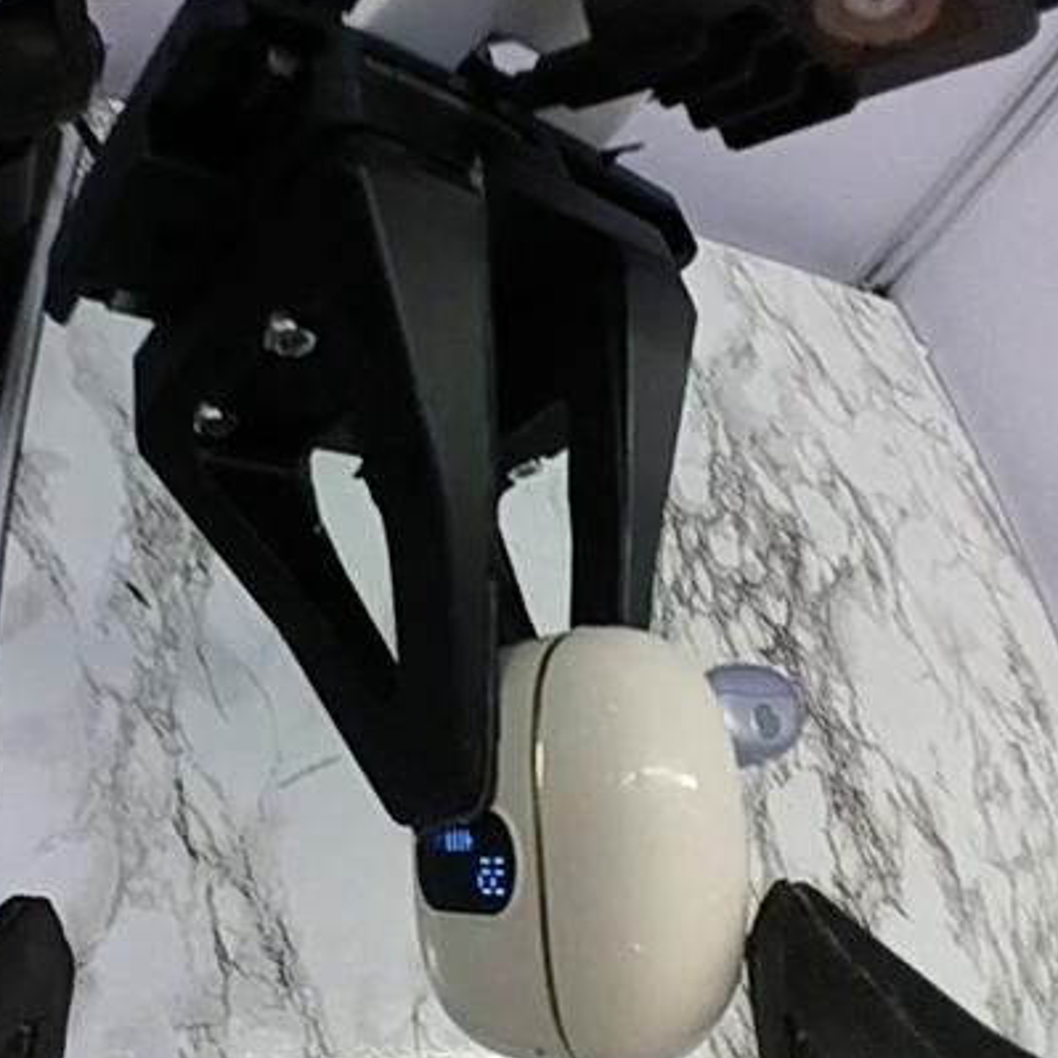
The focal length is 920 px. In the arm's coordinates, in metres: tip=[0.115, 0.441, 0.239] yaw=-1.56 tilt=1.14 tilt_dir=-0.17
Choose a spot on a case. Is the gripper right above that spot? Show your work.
Case: at (627, 855)
Where the gripper would land: (169, 1031)
Gap right in the picture ≈ 0.016 m
Gap up in the picture ≈ 0.008 m
Picture right, in the arm's axes = (cos(yaw), sin(yaw)) = (cos(-1.56), sin(-1.56)) = (0.011, -1.000)
Picture up, in the arm's axes = (-sin(yaw), cos(yaw)) = (1.000, 0.011)
Move = gap right × picture right + gap up × picture up = 0.016 × (0.011, -1.000) + 0.008 × (1.000, 0.011) = (0.008, -0.016) m
New position = tip + move = (0.115, 0.441) + (0.008, -0.016) = (0.123, 0.425) m
Length of the move = √(0.008² + (-0.016)²) = 0.018 m
Lined up (within 0.02 m)? 0.018 < 0.02, so yes
